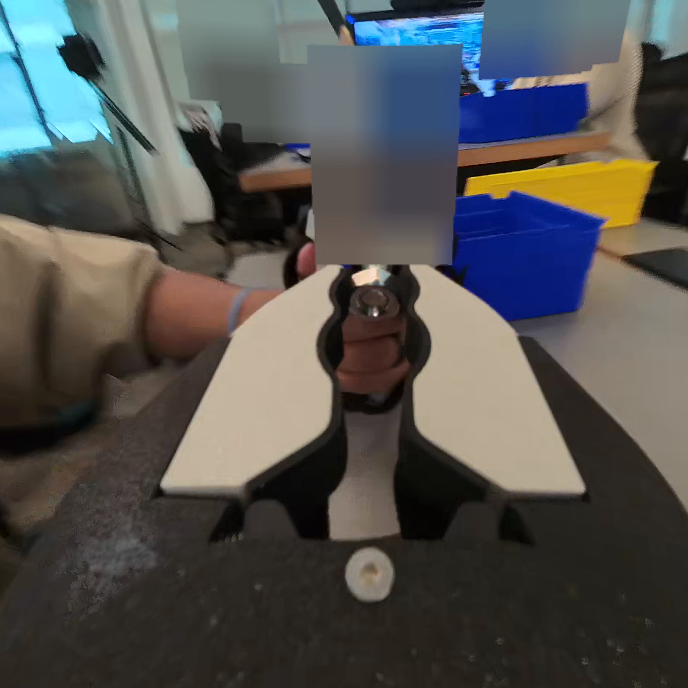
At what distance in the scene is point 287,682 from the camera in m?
0.046

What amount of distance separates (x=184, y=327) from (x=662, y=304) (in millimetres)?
503

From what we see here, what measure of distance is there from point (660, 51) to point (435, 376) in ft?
7.254

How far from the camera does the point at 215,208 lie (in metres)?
2.367

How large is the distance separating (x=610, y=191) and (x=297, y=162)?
0.594 metres

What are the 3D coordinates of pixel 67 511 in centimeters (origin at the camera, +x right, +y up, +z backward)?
(-4.0, -2.4, -6.7)

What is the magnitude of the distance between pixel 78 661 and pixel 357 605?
0.030 m

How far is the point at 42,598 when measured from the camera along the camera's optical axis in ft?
0.190

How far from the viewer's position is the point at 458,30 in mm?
3163

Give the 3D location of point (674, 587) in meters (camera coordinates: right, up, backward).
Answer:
(0.043, -0.031, -0.053)

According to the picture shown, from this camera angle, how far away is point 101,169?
399.7 centimetres

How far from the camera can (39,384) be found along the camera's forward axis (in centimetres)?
40.0

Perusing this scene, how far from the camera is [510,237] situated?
0.357 m

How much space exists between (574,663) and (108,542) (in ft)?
0.197

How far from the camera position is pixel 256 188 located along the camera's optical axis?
29.79 inches

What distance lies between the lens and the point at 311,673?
4.7 cm

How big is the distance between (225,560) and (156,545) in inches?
0.50

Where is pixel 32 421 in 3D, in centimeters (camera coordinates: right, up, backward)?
(-29.8, -6.9, -42.7)
